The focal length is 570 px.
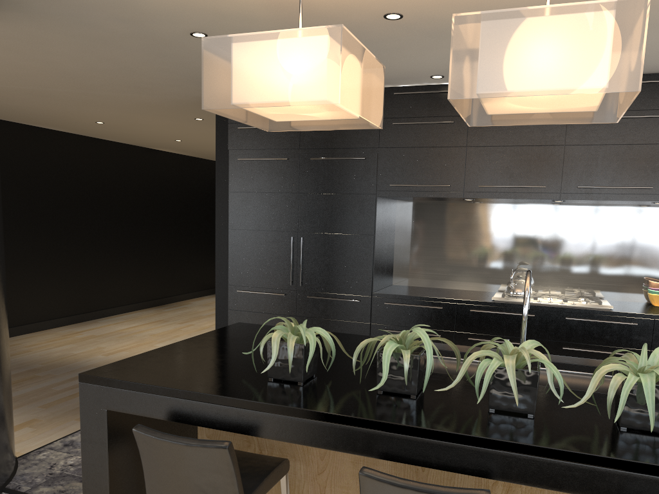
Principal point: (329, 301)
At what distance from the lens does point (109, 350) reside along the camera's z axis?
6.84 meters

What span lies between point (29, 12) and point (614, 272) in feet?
15.2

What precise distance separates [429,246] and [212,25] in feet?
9.34

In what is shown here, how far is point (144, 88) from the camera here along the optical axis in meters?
5.00

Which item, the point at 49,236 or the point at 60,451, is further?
the point at 49,236

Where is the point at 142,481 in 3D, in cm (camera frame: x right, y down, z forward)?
(-75, 72, 228)

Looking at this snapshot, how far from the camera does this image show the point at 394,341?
1.95 m

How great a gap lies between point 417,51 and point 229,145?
2152mm

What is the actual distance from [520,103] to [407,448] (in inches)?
48.6

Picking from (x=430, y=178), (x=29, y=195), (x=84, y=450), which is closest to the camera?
(x=84, y=450)

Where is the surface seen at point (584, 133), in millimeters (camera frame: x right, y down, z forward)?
(1867, -1233, 4167)

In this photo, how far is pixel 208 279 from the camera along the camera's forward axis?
1168 centimetres

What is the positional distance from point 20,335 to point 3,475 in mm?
5130

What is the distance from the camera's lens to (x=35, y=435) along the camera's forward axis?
4197 mm

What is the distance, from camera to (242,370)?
2.19 meters

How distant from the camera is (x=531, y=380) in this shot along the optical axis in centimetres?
175

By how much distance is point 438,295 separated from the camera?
485cm

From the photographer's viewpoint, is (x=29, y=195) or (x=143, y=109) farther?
(x=29, y=195)

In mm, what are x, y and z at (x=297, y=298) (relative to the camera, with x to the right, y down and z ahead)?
(-289, -30, 5148)

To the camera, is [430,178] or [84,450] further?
[430,178]

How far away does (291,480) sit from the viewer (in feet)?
8.17

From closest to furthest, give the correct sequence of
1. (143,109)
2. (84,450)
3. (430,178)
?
(84,450)
(430,178)
(143,109)

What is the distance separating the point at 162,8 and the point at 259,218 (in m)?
2.31
